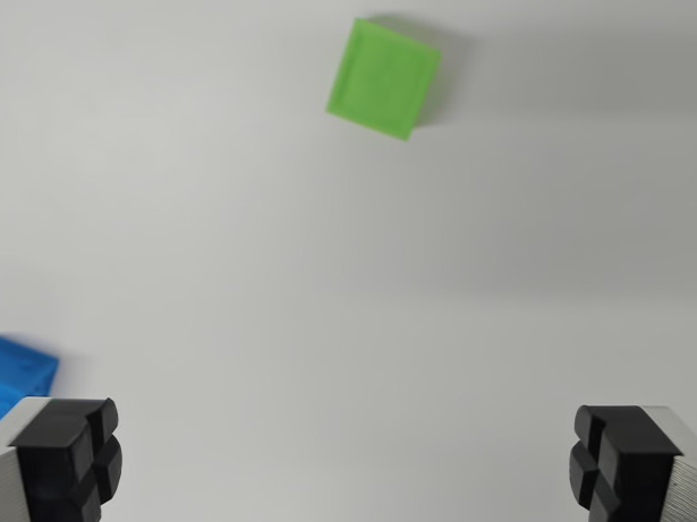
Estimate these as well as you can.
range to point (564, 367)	45.2 centimetres
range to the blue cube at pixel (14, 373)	42.6 centimetres
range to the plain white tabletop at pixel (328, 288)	43.4 centimetres
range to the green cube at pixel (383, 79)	34.1 centimetres
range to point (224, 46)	38.3 centimetres
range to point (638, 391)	45.8 centimetres
